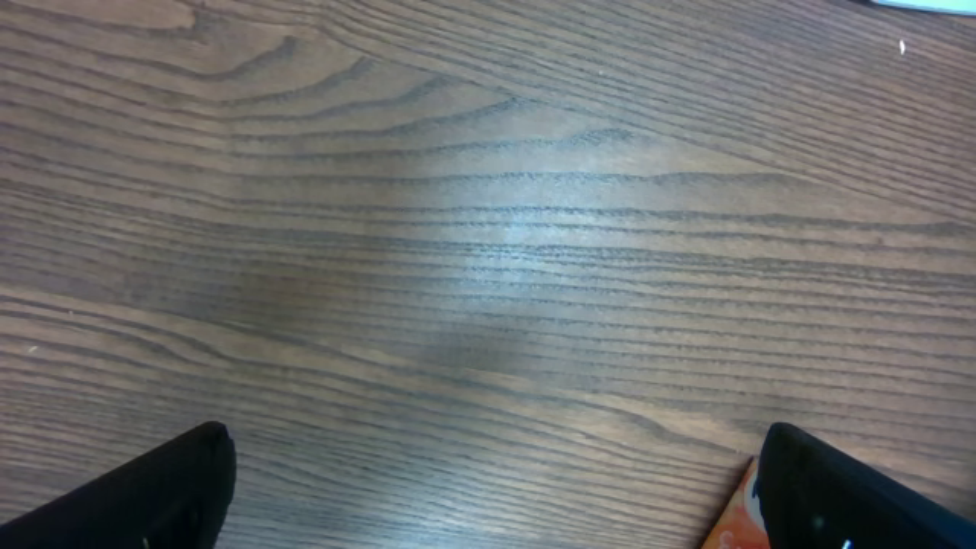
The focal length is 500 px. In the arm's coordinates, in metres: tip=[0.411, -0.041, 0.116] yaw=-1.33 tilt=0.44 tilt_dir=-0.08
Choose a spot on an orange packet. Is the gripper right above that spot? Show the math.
Orange packet: pixel (737, 517)
Going straight down, the gripper lands at: (446, 341)
Offset right in the image ≈ 0.136 m
Offset up in the image ≈ -0.085 m
Image right, in the arm's axes = (cos(yaw), sin(yaw)) = (cos(-1.33), sin(-1.33)) = (0.238, -0.971)
Image up, in the arm's axes = (-sin(yaw), cos(yaw)) = (0.971, 0.238)
Move = offset right * image right + offset up * image up = 0.136 * (0.238, -0.971) + (-0.085) * (0.971, 0.238) = (-0.050, -0.152) m
New position = tip + move = (0.411, -0.041) + (-0.050, -0.152) = (0.361, -0.193) m
Distance to move = sqrt((-0.050)^2 + (-0.152)^2) = 0.160 m
Lined up (within 0.02 m)? 0.160 >= 0.02, so no
